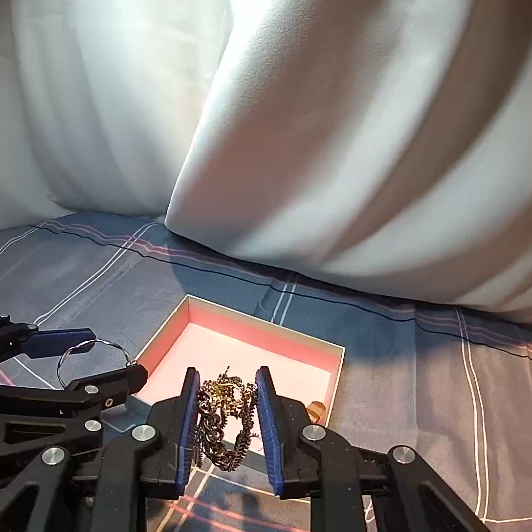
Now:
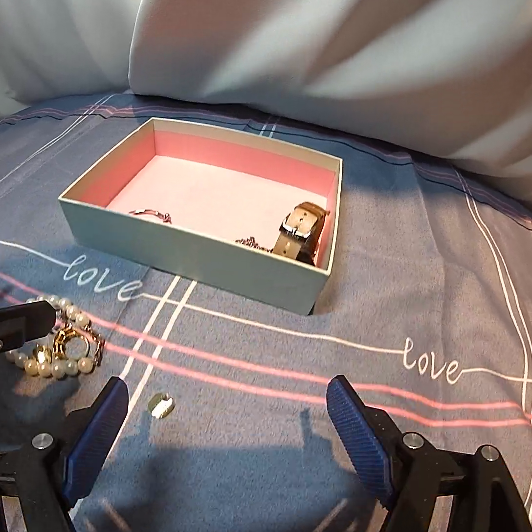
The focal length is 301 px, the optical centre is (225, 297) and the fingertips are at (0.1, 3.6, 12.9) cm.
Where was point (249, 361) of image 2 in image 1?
[252, 516]
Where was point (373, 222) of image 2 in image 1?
[366, 394]
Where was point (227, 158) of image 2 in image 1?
[250, 337]
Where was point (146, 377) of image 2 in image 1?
[182, 523]
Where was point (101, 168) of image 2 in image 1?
[150, 350]
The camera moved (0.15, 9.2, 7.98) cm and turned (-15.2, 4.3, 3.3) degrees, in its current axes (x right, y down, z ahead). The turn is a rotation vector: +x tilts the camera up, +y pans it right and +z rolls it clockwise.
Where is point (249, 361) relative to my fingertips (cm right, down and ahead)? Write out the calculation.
Match in image 1: (252, 516)
Lens distortion: too large to triangulate
Estimated depth: about 18.0 cm
Right of the camera = (x - centre x) * depth / focal length = (249 - 225) * 18.0 / 301 = 1.4 cm
Down from the camera = (y - centre y) * depth / focal length = (361 - 297) * 18.0 / 301 = 3.8 cm
Offset = (right, down, depth) - fingertips = (1.4, 3.8, 18.0) - (0.1, 3.6, 12.9) = (1.3, 0.2, 5.1) cm
Is that point where the fingertips would close? no
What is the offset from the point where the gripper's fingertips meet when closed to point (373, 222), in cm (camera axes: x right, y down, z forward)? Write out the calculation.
Match in image 1: (366, 394)
Lens distortion: too large to triangulate
Estimated depth: about 25.7 cm
Right of the camera: about 14.2 cm
Down from the camera: about -7.2 cm
Offset = (right, down, depth) - fingertips = (14.2, -7.2, 25.7) - (0.1, 3.6, 12.9) = (14.1, -10.8, 12.8) cm
Is that point where the fingertips would close? no
